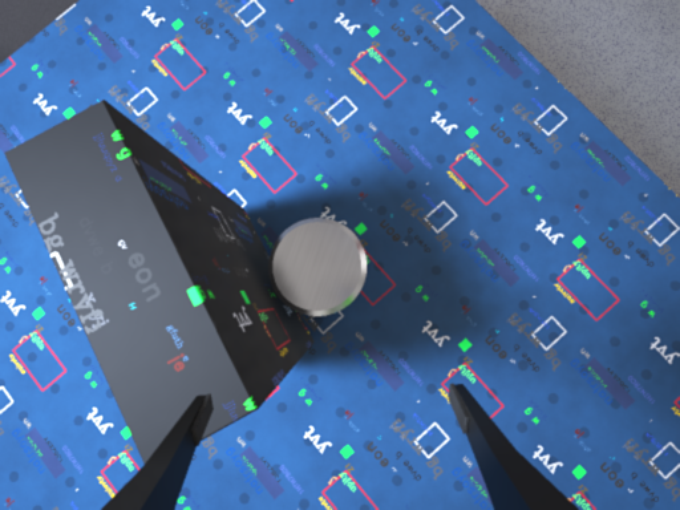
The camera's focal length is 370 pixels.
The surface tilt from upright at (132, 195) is 90°.
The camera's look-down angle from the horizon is 83°.
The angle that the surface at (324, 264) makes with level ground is 0°.
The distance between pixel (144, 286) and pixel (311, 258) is 130 mm.
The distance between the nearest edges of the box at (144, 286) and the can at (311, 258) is 8 mm.
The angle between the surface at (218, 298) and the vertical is 0°.
